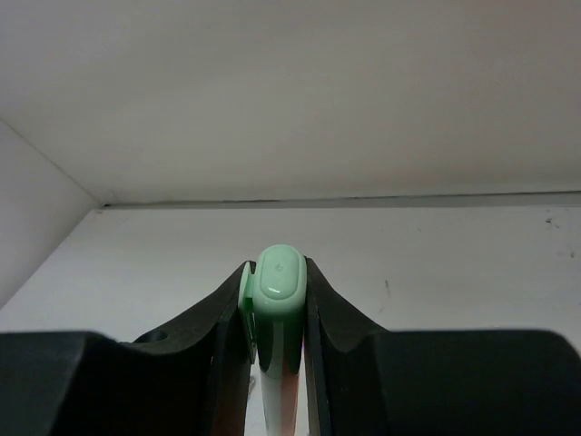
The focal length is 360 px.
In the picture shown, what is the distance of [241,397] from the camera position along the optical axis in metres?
0.096

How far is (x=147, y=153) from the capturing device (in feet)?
2.176

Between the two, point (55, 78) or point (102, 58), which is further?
point (55, 78)

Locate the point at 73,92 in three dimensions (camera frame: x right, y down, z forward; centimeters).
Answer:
(-37.1, -21.7, 60.1)

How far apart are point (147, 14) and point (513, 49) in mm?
387

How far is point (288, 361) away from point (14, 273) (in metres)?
0.965

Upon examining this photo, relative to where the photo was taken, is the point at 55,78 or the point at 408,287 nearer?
the point at 408,287

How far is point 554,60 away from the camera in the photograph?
0.969ft

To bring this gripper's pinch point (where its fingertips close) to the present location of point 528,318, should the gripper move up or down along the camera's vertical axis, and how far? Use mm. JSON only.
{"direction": "down", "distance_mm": 67}

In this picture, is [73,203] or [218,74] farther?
[73,203]

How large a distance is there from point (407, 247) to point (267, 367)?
0.329 meters

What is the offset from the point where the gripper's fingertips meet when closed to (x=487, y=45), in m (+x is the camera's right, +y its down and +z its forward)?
(0.174, -0.170, 0.156)

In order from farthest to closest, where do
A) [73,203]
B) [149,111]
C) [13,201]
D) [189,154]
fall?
[73,203]
[13,201]
[189,154]
[149,111]

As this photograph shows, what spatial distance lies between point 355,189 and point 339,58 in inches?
7.84

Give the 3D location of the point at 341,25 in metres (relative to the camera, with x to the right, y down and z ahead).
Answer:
(0.047, -0.186, 0.340)

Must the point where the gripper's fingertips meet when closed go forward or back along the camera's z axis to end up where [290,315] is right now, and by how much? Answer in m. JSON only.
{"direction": "back", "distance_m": 0.045}

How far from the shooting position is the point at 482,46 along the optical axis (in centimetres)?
30.8

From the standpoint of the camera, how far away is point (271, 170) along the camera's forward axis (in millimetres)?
560

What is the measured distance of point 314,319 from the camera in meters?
0.085

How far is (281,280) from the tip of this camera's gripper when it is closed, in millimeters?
41

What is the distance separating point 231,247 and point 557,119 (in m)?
0.439

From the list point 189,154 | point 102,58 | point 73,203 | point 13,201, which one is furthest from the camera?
point 73,203

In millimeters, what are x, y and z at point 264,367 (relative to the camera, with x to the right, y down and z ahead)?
(-10, 52, 128)

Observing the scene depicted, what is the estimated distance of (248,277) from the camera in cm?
11.7

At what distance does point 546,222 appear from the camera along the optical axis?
36.6 centimetres

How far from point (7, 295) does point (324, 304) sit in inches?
39.28

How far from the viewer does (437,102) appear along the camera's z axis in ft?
1.196
